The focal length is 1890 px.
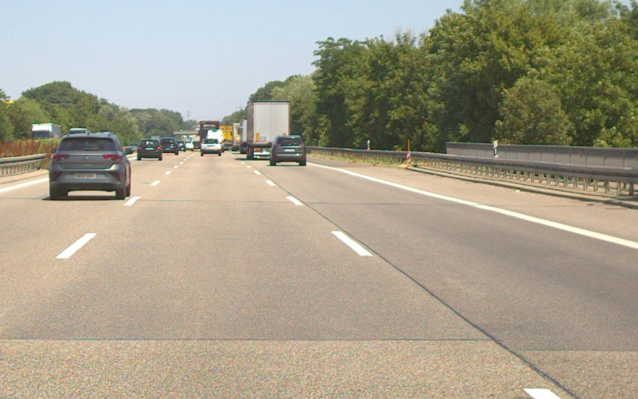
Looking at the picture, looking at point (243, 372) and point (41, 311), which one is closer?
point (243, 372)

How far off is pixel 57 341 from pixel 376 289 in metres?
5.47

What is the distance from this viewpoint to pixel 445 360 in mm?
13011

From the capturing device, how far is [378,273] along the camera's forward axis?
20807 mm

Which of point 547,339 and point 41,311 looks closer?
point 547,339

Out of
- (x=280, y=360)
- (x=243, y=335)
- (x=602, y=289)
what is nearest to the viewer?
(x=280, y=360)

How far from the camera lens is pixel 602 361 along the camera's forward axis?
43.2 ft

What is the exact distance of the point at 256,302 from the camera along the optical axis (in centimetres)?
1739

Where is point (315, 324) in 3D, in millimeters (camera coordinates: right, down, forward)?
(-26, 1011, 15521)

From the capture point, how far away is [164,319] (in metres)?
15.9

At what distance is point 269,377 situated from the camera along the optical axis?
12065 millimetres

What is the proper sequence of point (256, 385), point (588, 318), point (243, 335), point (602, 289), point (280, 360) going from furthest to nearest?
point (602, 289)
point (588, 318)
point (243, 335)
point (280, 360)
point (256, 385)

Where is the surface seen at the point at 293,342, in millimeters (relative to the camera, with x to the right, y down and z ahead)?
(-193, 1065, 14176)

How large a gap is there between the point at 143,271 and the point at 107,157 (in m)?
20.6

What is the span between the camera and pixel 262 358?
13.1 metres

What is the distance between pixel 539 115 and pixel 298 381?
6704 cm

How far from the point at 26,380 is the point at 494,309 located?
20.2 feet

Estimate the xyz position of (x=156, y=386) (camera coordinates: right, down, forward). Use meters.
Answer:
(-1.00, 1.14, 11.61)

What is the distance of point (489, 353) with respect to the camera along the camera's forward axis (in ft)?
44.4

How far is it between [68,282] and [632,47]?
59.7m

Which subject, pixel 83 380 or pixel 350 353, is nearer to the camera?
pixel 83 380

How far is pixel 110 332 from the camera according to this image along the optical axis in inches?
577

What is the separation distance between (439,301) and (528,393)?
20.0ft
